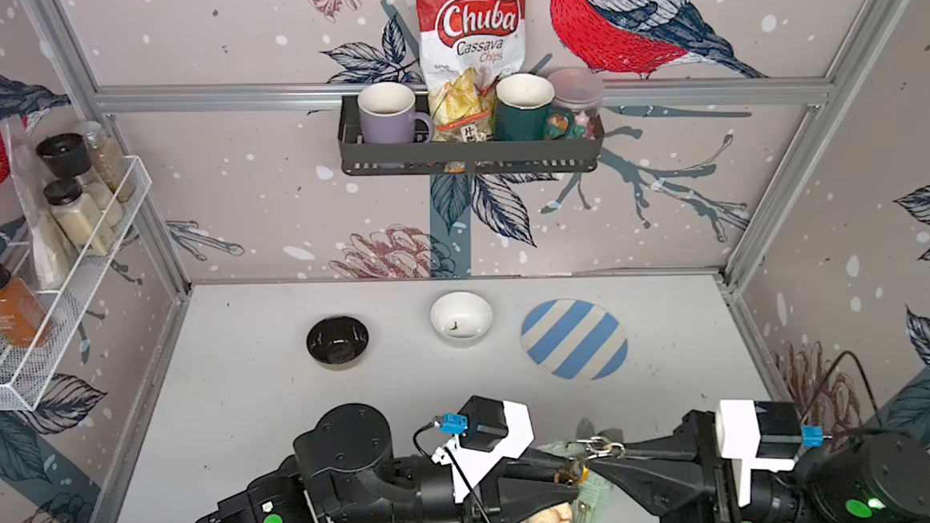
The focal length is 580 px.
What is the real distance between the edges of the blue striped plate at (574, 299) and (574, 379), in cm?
18.4
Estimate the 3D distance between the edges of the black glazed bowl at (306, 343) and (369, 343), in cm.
11.5
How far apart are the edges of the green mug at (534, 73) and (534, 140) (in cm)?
9.8
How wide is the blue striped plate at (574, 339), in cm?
20.7
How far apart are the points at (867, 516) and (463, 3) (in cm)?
72.9
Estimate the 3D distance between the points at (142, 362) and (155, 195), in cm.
32.6
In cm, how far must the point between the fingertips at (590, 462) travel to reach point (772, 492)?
13.7
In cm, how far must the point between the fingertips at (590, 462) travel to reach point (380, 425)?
17.4
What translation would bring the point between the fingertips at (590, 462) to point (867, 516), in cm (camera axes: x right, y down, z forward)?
17.3, 2.2, -6.6
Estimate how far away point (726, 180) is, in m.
1.113
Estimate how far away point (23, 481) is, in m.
0.818
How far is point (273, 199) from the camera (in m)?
1.133
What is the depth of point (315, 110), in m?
1.014
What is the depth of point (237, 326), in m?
1.179
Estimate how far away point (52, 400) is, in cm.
88.2
